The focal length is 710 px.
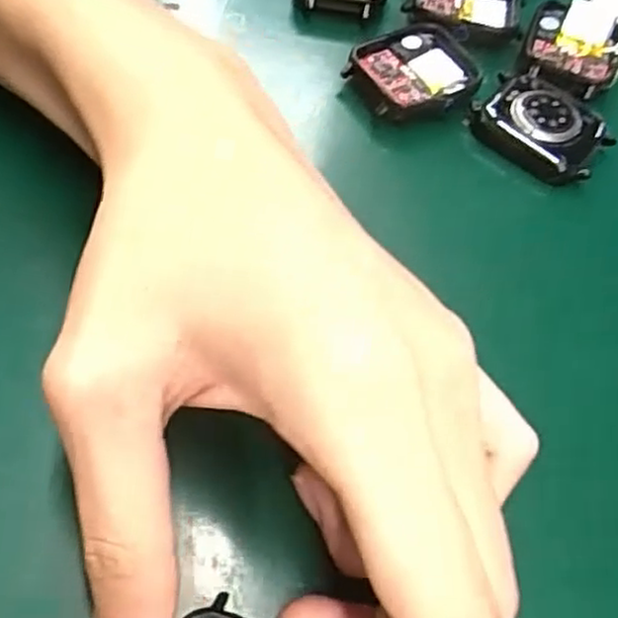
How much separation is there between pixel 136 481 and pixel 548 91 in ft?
0.700

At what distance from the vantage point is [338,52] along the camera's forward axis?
0.284 metres

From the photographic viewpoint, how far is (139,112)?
0.560 feet

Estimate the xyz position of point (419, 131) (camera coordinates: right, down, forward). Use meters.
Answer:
(0.040, -0.065, 0.266)

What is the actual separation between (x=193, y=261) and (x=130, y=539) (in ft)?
0.194

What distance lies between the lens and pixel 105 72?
0.176 metres

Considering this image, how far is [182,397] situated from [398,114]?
15.2 cm

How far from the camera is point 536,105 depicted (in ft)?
0.876

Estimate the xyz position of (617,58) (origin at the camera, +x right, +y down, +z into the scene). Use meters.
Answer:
(0.121, -0.098, 0.291)

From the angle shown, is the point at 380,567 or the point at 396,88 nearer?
the point at 380,567

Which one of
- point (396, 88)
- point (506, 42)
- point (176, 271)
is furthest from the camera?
point (506, 42)

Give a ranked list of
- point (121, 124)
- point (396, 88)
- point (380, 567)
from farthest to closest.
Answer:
point (396, 88) → point (121, 124) → point (380, 567)

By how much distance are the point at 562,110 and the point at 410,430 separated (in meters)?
0.180

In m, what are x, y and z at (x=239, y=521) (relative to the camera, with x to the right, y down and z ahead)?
(-0.019, 0.058, 0.191)

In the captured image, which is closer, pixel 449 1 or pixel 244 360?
pixel 244 360

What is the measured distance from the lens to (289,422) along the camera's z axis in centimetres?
13.5

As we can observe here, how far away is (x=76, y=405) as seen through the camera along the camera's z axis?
0.145 metres

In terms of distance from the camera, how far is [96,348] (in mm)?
146

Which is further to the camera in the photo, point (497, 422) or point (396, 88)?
point (396, 88)

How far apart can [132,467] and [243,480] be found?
4.6cm

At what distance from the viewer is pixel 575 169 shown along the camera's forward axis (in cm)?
26.0

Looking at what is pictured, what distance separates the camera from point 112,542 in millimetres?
144
